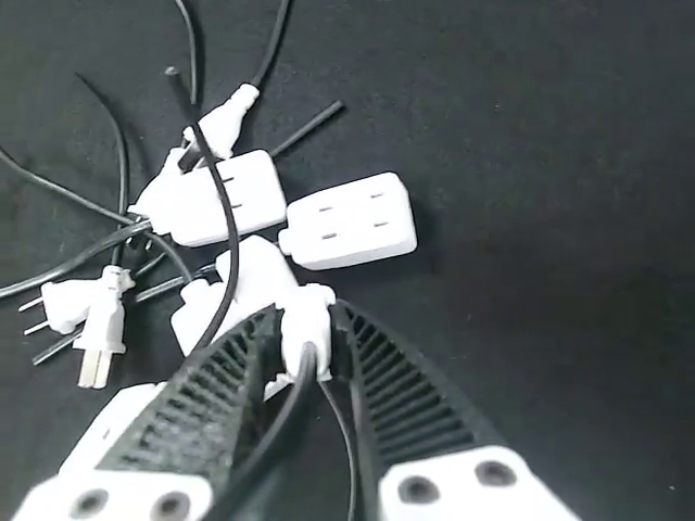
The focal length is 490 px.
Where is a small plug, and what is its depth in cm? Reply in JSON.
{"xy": [222, 126], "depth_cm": 23.1}
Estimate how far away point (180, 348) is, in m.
0.22
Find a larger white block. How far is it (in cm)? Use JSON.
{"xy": [213, 195], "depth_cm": 20.5}
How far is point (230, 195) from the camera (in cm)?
20.6
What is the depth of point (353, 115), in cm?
22.8
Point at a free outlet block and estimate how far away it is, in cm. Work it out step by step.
Location: (348, 229)
Edge pixels: (282, 237), (410, 210)
Size in the image = sqrt((410 - 282)^2 + (237 - 210)^2) = 131 px
Physical size ≈ 5.3 cm
Distance = focal length * physical size / size in the image = 490 * 5.3 / 131 = 19.8 cm
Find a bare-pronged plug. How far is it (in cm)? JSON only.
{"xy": [84, 306], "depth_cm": 22.6}
